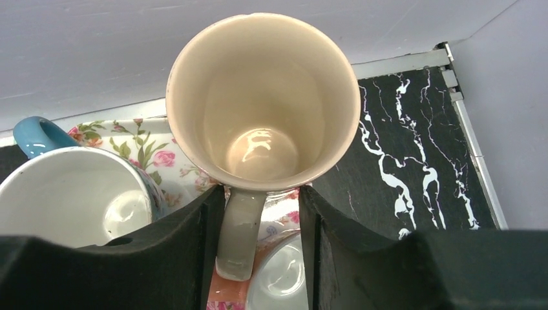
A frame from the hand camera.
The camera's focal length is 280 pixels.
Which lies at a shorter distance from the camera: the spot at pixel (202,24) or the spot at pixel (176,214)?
the spot at pixel (176,214)

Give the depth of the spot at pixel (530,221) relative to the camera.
31.0 centimetres

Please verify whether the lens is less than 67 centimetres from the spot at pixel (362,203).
yes

